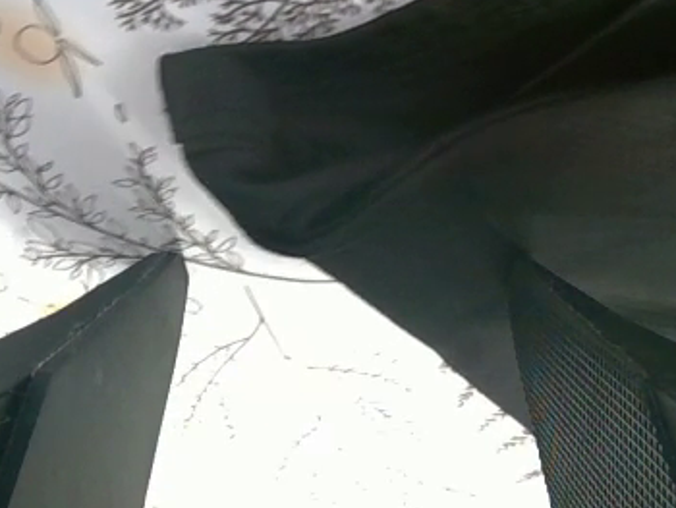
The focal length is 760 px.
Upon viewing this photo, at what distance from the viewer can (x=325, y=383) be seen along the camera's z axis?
0.594 feet

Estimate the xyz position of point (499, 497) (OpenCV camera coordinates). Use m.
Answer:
(0.046, 0.069, 0.223)

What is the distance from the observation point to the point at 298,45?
0.388 ft

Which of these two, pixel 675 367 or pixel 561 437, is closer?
pixel 675 367

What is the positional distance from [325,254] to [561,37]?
0.061 m

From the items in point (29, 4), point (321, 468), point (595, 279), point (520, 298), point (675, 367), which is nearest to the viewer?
point (675, 367)

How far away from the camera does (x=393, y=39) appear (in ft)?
0.387

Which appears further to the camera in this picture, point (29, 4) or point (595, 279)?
point (595, 279)

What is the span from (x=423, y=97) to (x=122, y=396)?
2.69 inches

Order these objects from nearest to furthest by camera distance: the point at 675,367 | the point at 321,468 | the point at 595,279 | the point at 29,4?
the point at 675,367 → the point at 29,4 → the point at 595,279 → the point at 321,468

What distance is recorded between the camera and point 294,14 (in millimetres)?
114

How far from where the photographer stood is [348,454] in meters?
0.203

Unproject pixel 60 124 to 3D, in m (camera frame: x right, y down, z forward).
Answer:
(-0.047, -0.022, 0.127)

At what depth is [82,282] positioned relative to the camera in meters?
0.154

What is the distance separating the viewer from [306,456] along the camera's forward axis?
0.203 meters

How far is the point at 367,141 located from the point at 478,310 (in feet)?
0.168

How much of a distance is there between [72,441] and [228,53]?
6.1 centimetres

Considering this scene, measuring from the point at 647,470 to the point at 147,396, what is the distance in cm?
8.1

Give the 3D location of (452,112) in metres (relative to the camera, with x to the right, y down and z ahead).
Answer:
(0.020, -0.025, 0.131)

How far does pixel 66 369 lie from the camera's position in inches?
3.66

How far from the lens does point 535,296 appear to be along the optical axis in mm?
127

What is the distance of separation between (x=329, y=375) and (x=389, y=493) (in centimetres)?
5.7
